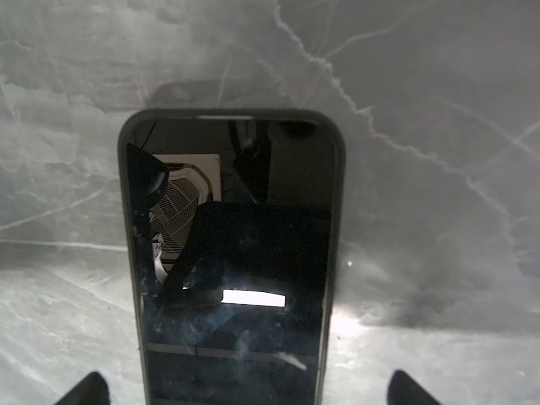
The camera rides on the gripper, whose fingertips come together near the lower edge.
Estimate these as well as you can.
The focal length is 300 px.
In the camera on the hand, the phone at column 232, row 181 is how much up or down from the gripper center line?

Up by 5 cm

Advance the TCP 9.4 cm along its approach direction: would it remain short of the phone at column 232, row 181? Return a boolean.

False

